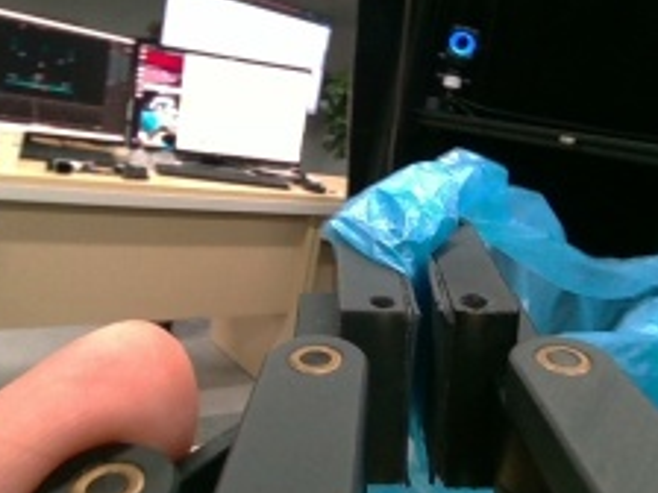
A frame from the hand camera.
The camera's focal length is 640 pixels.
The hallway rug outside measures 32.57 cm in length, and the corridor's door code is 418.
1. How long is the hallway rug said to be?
32.57 cm
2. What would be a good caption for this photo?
A gripper pinches crinkly blue plastic in an office with monitors on a desk.
3. Ranking the surface at (151,274) and the surface at (274,48) by distance from the camera, which comes out farther?
the surface at (274,48)
4. closer one? the surface at (215,283) / the desk at pixel (89,239)
the desk at pixel (89,239)
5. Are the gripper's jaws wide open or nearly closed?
The jaws are nearly closed, with thin plastic pinched between them.
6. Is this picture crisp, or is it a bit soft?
The picture is rather soft and blurry, with the bright screens washed out to white.
